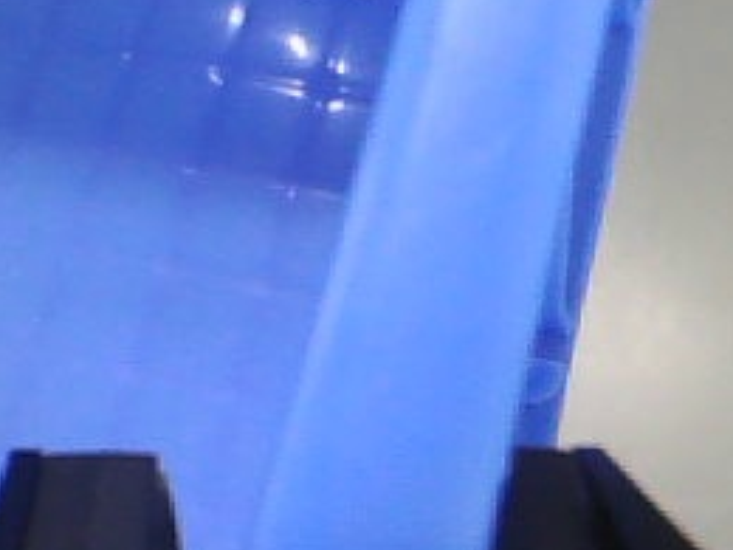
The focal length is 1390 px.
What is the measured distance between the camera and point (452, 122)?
0.121 meters

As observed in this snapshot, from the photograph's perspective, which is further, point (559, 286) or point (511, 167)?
point (559, 286)

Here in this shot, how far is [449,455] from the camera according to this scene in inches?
4.42

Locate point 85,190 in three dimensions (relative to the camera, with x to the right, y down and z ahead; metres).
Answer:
(-0.056, -0.017, 0.277)

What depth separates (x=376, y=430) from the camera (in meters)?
0.116

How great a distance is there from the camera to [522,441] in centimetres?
12.5

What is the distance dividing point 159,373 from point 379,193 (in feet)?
0.511

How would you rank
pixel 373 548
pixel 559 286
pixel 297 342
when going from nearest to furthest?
pixel 373 548
pixel 559 286
pixel 297 342

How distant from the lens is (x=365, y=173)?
0.131 meters

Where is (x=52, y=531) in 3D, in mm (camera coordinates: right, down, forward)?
(-22, 18, 99)

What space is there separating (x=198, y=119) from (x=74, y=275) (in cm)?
4.2

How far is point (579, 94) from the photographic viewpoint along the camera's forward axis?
130 millimetres

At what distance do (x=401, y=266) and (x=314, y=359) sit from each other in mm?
14

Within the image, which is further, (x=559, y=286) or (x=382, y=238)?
(x=559, y=286)

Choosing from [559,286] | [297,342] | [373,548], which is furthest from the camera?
[297,342]

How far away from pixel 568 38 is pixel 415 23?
1.5cm

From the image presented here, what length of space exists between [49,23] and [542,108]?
19.1 cm

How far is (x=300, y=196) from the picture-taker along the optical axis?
0.928 feet

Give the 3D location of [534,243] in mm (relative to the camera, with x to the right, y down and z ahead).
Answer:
(15, -3, 124)

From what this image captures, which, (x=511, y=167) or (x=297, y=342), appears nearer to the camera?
(x=511, y=167)

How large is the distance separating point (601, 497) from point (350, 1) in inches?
7.95

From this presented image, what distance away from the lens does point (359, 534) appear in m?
0.109

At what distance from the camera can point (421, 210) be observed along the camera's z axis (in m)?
0.117
